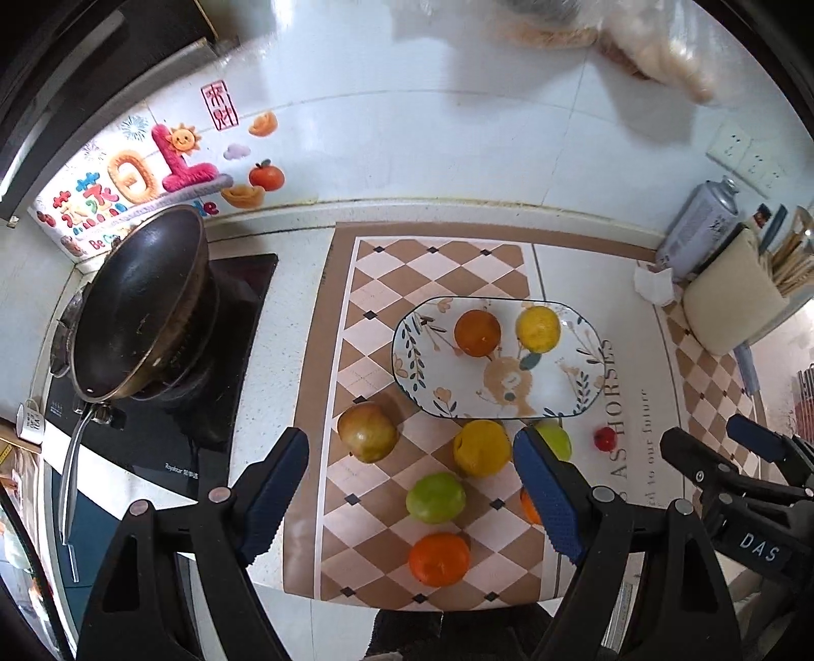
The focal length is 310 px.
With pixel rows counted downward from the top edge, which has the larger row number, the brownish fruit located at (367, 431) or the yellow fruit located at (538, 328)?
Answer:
The brownish fruit
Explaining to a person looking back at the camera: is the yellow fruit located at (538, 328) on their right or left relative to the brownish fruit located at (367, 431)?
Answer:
Left
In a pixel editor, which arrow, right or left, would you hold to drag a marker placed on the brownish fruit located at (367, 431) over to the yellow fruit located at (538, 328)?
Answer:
Right
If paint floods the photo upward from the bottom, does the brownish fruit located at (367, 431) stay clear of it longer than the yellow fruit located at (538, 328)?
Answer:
No
